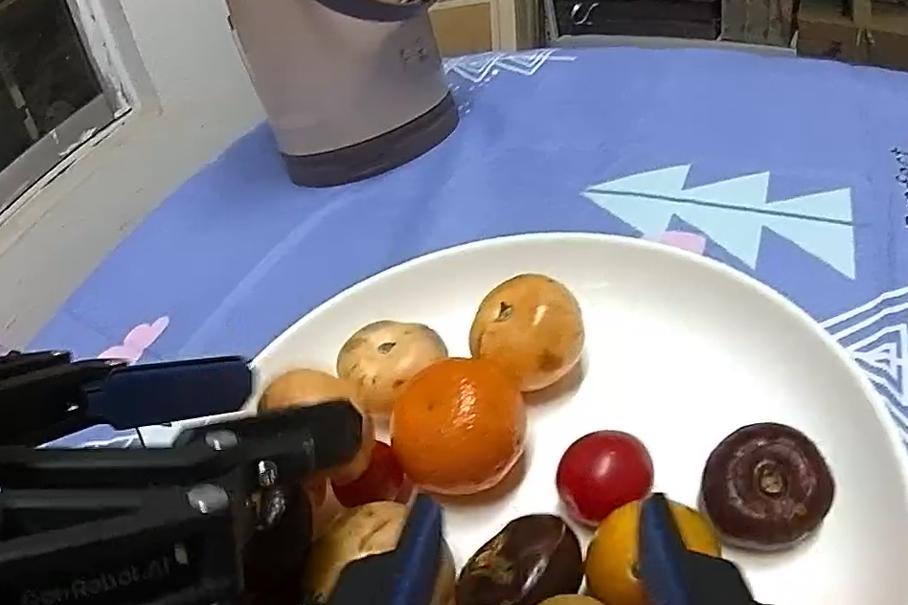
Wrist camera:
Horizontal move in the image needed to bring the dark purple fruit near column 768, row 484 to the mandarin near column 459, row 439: left.
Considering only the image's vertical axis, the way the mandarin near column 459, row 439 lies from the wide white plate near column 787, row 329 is down.
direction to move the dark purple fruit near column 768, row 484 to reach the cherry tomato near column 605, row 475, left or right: left
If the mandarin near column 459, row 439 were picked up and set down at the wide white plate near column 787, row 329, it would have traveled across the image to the right.
